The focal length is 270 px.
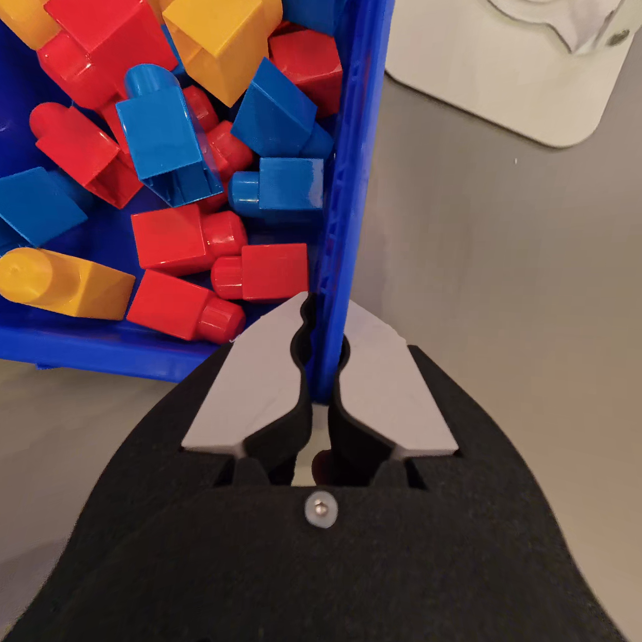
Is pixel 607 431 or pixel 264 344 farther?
pixel 607 431

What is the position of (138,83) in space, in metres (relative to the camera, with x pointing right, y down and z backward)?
(-0.086, -0.111, -0.128)

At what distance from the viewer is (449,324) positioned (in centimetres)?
19.1

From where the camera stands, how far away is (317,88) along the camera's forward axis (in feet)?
0.515

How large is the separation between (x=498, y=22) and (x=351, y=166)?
0.715 ft

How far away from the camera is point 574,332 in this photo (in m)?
0.192

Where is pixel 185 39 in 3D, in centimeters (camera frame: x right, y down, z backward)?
(-6.6, -13.7, -13.3)

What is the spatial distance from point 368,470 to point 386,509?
0.081ft

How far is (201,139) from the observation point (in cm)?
13.9

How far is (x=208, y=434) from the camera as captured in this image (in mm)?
65

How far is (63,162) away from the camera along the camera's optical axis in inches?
5.92

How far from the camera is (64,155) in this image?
150mm

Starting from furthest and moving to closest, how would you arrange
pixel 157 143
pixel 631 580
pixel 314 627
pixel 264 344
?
pixel 631 580
pixel 157 143
pixel 264 344
pixel 314 627

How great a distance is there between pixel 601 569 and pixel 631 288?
192mm

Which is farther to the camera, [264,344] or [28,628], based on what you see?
[264,344]

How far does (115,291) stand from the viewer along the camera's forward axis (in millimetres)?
163

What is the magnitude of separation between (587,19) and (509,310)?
0.211 metres

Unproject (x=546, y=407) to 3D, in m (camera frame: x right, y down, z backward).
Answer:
(0.155, 0.059, -0.190)

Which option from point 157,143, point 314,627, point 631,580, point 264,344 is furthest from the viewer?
point 631,580

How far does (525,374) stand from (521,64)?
21.9 centimetres

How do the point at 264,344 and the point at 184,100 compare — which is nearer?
the point at 264,344

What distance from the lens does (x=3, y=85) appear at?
14.2 centimetres

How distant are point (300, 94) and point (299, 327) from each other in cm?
13.2
